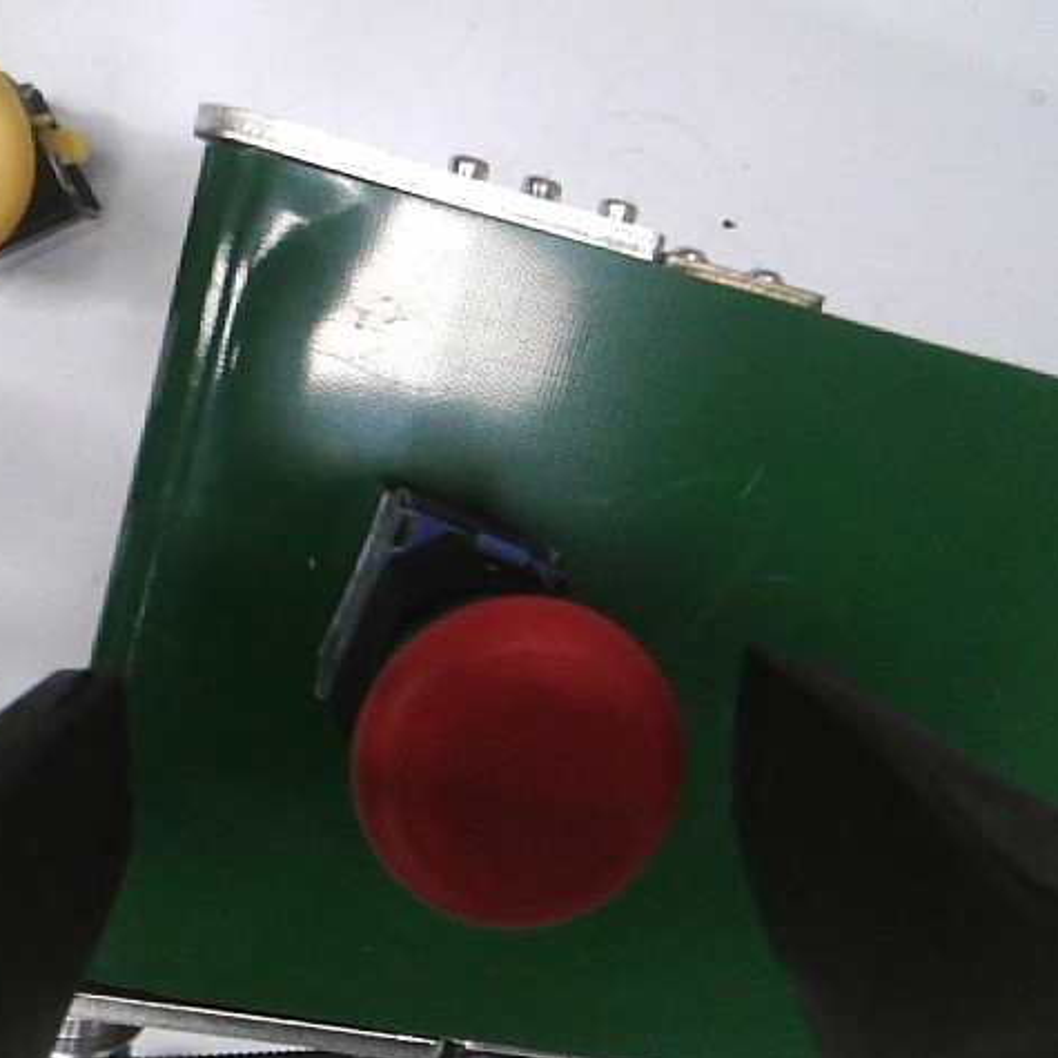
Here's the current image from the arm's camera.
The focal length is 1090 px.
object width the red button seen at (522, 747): 4 centimetres
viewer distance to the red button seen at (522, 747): 13 centimetres
